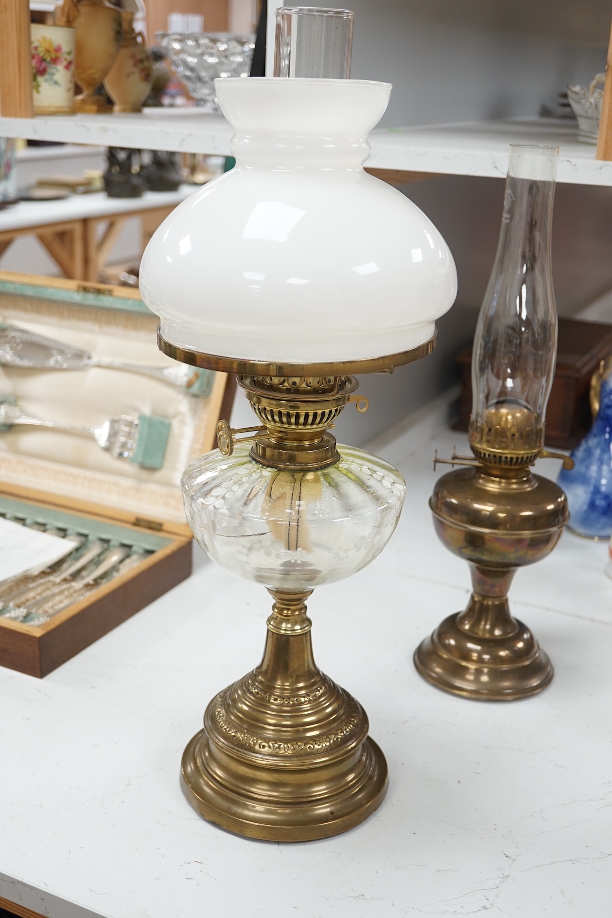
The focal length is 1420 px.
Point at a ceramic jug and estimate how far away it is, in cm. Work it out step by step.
Pixel: (130, 70)
Edges: (128, 111), (133, 13)
Span in pixels = √((133 - 128)² + (111 - 13)²) = 98 px
True span ≈ 11.2 cm
Distance from the camera = focal length · true span / span in pixels = 1420 · 11.2 / 98 = 162.3 cm
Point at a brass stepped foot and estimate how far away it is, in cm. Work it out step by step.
Pixel: (284, 745)
Edges: (282, 840), (288, 594)
Span in pixels = √((288 - 282)² + (840 - 594)²) = 246 px
True span ≈ 17.4 cm
Distance from the camera = focal length · true span / span in pixels = 1420 · 17.4 / 246 = 100.4 cm
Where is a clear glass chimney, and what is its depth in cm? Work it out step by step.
Pixel: (517, 312)
Edges: (505, 450), (533, 147)
Span in pixels = √((533 - 505)² + (450 - 147)²) = 304 px
True span ≈ 24.7 cm
Distance from the camera = focal length · true span / span in pixels = 1420 · 24.7 / 304 = 115.4 cm
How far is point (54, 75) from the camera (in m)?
1.446
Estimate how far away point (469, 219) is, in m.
1.874
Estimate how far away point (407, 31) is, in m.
1.502
